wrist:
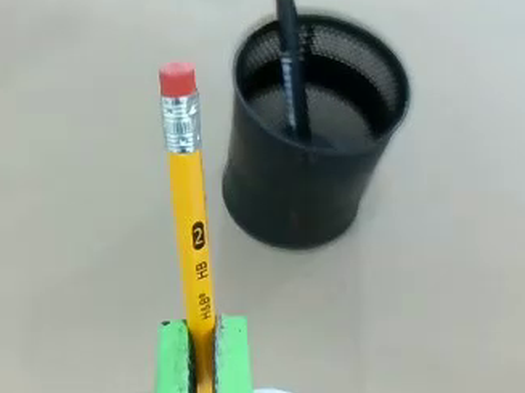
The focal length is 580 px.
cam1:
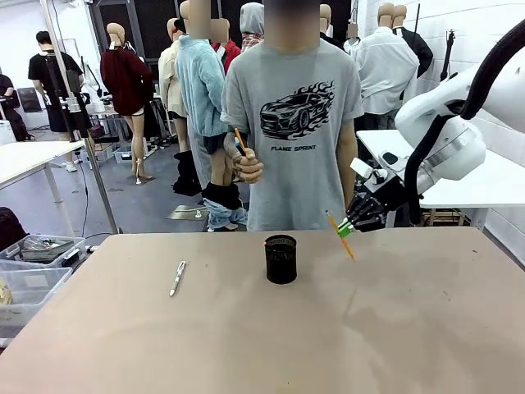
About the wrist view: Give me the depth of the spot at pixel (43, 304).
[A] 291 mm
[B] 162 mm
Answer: [A]
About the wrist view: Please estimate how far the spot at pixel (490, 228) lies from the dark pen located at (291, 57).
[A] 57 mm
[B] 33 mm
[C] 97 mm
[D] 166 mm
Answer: [D]
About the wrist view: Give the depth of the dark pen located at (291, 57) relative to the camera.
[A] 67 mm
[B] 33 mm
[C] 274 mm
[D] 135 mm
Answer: [C]
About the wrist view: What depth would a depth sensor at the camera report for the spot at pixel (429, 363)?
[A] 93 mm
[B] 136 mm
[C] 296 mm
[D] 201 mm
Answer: [C]
